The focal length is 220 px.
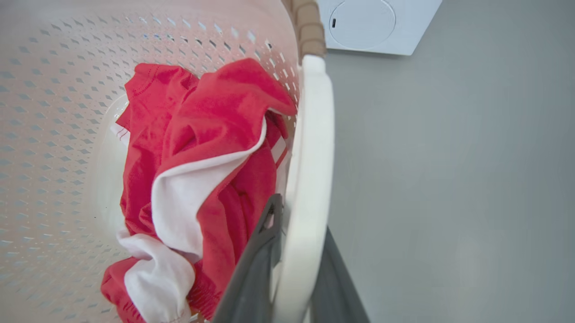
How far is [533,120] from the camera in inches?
9.97

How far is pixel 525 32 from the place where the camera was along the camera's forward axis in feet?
0.825
